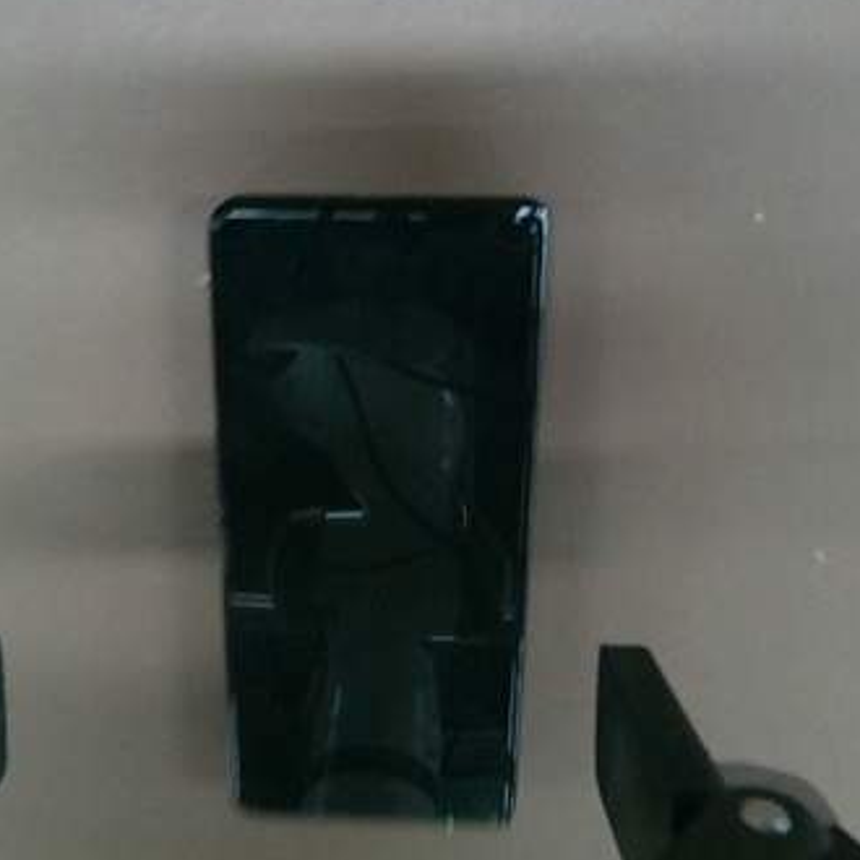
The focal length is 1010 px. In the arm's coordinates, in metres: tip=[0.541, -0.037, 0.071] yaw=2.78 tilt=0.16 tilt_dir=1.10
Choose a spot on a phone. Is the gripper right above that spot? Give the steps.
Phone: at (376, 483)
Where the gripper would land: (329, 496)
Gap right in the picture ≈ 0.010 m
Gap up in the picture ≈ 0.004 m
Picture right, in the arm's axes = (cos(yaw), sin(yaw)) = (cos(2.78), sin(2.78)) = (-0.935, 0.354)
Picture up, in the arm's axes = (-sin(yaw), cos(yaw)) = (-0.354, -0.935)
Move = gap right × picture right + gap up × picture up = 0.010 × (-0.935, 0.354) + 0.004 × (-0.354, -0.935) = (-0.011, 0.000) m
Goal = tip + move = (0.541, -0.037) + (-0.011, 0.000) = (0.530, -0.037) m
Length of the move = √((-0.011)² + 0.000²) = 0.011 m
Lined up (within 0.02 m)? 0.011 < 0.02, so yes
